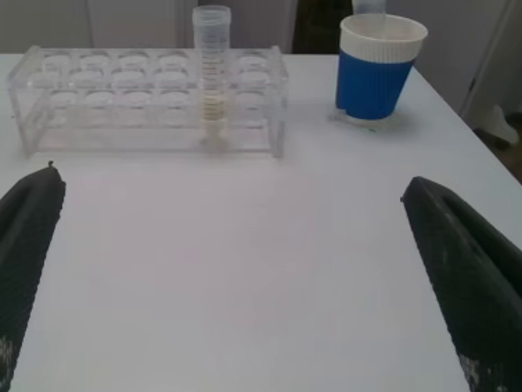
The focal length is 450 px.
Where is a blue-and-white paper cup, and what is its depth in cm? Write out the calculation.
Position in the image: (375, 31)
Edges: (377, 124), (385, 16)
Apparent size = √((385 − 377)² + (124 − 16)²) = 108 px
Actual size ≈ 10.4 cm
Depth = focal length × actual size ÷ apparent size = 450 × 10.4 ÷ 108 = 43.3 cm
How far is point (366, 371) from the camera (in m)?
0.250
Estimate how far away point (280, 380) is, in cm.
24.7
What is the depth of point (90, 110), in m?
0.396
